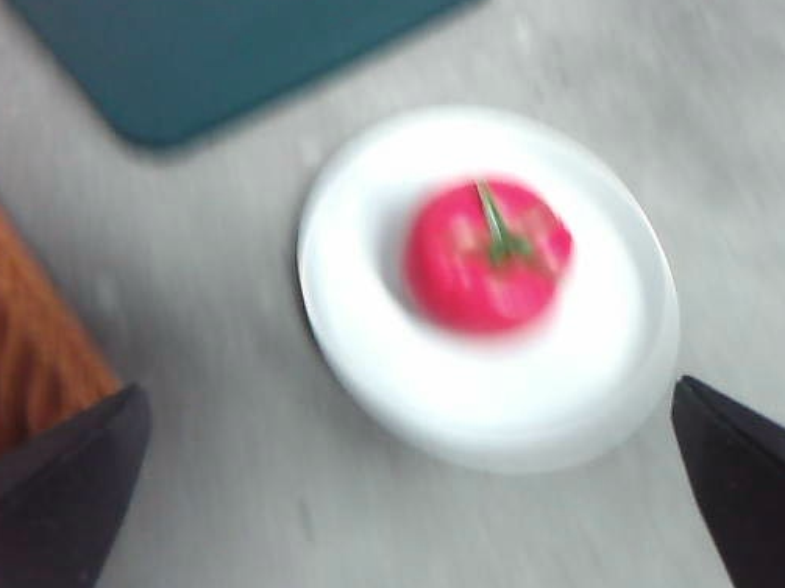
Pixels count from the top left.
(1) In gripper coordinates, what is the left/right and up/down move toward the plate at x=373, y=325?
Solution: Left by 2.0cm, down by 8.9cm.
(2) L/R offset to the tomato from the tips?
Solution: Right by 3.3cm.
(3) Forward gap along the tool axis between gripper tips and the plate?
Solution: 19.4cm.
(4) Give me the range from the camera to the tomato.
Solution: 30.6cm.
